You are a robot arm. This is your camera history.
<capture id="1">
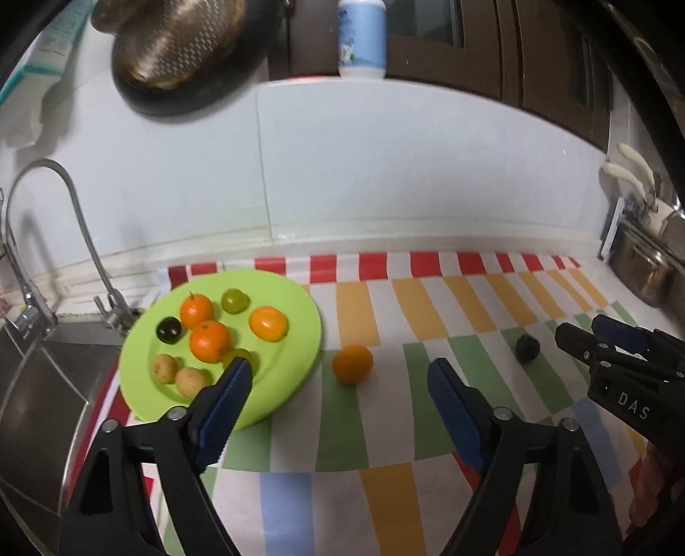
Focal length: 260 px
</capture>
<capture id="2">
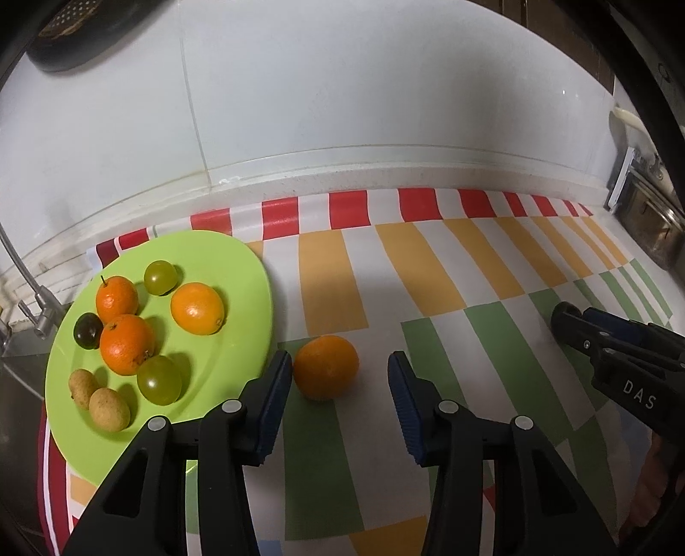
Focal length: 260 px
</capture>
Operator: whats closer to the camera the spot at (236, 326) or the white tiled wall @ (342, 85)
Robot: The spot at (236, 326).
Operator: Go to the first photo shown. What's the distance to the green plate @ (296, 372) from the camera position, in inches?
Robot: 7.8 inches.
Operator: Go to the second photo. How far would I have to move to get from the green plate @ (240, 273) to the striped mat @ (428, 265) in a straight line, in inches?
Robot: 5.5 inches.
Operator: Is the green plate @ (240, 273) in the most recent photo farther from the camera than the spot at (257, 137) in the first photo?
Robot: Nope.
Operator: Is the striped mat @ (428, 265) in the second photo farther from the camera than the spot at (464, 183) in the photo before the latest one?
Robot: Nope.
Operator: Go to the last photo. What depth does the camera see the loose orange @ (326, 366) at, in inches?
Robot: 4.6 inches.
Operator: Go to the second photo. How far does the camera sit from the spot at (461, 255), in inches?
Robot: 8.1 inches.
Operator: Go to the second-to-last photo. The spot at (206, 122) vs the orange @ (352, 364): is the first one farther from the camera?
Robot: Yep.
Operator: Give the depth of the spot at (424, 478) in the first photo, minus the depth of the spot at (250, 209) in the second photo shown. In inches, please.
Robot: -3.4 inches.
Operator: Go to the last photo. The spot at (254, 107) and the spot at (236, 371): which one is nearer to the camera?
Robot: The spot at (236, 371).
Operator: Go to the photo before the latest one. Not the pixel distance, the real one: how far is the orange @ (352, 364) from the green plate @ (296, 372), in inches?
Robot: 1.8 inches.
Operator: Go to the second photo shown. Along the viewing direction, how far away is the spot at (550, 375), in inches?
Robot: 5.0 inches.
